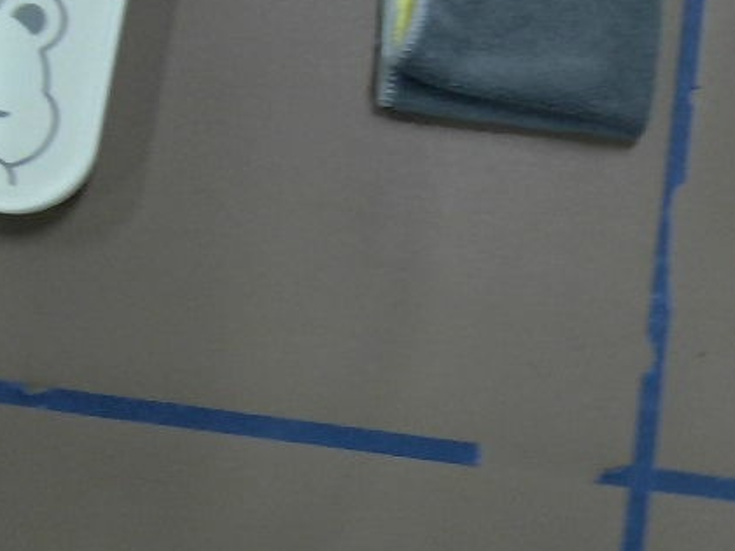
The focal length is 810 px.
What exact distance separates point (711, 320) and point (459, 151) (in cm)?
14.1

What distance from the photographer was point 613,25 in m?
0.379

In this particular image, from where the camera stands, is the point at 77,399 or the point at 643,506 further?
the point at 643,506

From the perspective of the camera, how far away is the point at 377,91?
370 millimetres

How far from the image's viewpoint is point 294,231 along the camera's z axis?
359 mm

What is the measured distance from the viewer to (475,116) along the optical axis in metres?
0.371

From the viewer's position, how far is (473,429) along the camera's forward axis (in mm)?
358

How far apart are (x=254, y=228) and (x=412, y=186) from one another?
0.073 metres

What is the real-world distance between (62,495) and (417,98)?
232 millimetres

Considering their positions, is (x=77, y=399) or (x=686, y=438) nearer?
(x=77, y=399)

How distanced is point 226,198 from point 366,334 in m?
0.086

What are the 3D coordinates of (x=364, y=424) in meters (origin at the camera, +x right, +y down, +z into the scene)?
(-0.001, 0.065, 0.353)

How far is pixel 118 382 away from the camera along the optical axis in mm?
344

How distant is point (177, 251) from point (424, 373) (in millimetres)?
121

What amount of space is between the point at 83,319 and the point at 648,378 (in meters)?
0.253

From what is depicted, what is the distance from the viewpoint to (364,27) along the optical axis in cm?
37.3

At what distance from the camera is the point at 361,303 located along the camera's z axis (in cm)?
35.9

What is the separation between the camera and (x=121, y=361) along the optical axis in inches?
13.57

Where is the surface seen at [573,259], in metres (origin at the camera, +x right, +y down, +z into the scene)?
(0.094, -0.007, 0.372)

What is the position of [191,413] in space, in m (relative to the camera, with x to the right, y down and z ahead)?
(-0.076, 0.060, 0.345)
